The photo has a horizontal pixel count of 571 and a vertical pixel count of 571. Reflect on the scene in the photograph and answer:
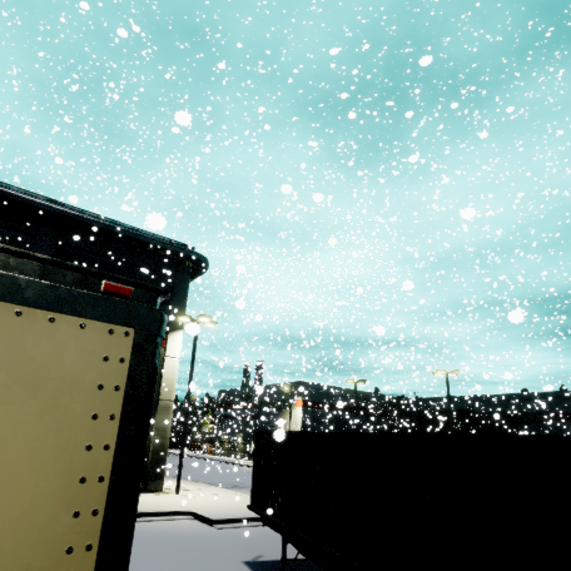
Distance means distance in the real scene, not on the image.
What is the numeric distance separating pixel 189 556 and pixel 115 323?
12.5 meters

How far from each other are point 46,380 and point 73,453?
0.31 metres

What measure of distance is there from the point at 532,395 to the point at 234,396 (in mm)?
42482

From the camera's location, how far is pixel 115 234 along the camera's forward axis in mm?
22239

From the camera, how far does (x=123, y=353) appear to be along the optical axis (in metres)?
1.71

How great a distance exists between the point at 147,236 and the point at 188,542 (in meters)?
16.5

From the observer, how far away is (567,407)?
49.5 metres

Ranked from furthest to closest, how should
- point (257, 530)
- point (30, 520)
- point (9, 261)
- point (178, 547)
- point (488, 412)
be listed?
point (488, 412), point (257, 530), point (178, 547), point (9, 261), point (30, 520)

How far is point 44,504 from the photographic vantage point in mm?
1388

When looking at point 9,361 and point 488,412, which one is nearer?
point 9,361

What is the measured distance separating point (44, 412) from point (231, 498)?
22239mm

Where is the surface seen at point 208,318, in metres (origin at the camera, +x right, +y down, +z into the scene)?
(-4.73, 2.04, 23.61)

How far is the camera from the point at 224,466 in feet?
153

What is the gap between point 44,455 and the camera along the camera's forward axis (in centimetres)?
143

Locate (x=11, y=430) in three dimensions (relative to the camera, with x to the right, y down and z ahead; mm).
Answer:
(-1014, 536, 1387)

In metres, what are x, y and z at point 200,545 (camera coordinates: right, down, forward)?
(-2.81, 8.48, 12.51)

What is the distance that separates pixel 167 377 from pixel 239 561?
43.8 feet

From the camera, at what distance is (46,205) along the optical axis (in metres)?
20.2

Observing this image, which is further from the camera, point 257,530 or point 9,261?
point 257,530

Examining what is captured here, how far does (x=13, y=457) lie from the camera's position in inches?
53.8

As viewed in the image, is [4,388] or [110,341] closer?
[4,388]

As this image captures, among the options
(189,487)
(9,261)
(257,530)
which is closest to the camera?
(9,261)

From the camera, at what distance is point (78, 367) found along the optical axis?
5.20 feet
